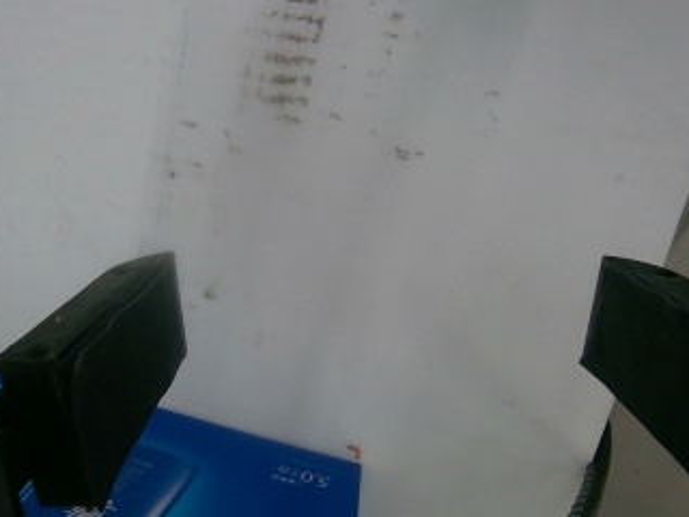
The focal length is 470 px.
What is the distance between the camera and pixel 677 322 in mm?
71

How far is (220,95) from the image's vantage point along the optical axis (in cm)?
27.2

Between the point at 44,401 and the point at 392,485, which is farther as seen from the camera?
the point at 392,485

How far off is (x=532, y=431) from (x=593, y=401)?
0.134 feet

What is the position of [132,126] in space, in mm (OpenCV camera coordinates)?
(-127, -79, 277)

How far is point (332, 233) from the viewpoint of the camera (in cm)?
28.0

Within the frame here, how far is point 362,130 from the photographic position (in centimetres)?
27.0

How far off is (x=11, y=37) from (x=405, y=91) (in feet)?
0.773

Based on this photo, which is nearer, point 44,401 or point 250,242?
point 44,401

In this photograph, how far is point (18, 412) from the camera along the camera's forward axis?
6.0 cm

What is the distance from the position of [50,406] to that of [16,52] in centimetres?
30.2

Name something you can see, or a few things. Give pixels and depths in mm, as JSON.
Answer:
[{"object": "blue box", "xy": [229, 481], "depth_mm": 258}, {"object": "stained sheet", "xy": [399, 216], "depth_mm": 276}]

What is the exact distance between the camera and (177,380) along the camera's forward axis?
30.1cm

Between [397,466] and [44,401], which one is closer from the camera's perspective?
[44,401]

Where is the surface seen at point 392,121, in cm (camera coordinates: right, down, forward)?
(2.8, -7.8, 26.8)

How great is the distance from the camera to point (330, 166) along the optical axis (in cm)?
27.4

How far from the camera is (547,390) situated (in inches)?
11.31

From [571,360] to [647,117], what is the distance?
0.478ft
